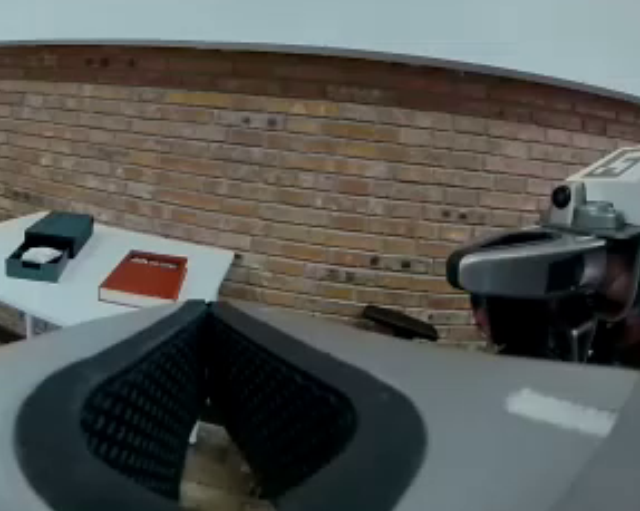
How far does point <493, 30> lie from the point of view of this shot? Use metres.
0.878m.
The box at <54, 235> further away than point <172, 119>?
No.
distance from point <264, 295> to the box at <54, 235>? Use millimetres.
712mm.
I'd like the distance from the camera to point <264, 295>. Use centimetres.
120.5cm.
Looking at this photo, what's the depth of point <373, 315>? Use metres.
1.155m.
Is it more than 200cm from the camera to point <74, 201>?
No.
